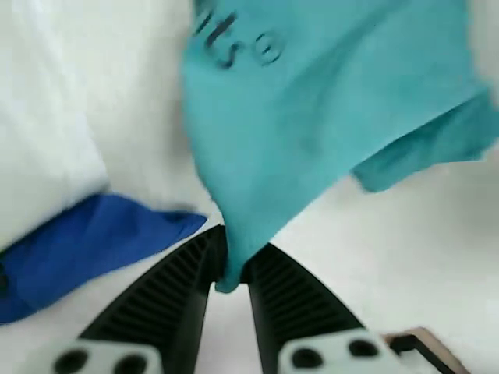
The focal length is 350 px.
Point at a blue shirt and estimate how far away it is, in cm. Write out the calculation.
Location: (69, 250)
Edge pixels: (72, 207), (104, 274)
Span in pixels = √((104 − 72)² + (274 − 207)²) = 74 px
Actual span ≈ 4.1 cm
Depth = focal length × actual span / span in pixels = 350 × 4.1 / 74 = 19.4 cm
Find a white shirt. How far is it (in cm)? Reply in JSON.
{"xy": [38, 148], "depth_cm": 20.3}
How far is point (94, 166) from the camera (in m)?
0.20
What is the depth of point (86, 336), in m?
0.08
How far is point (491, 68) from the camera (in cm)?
17.2
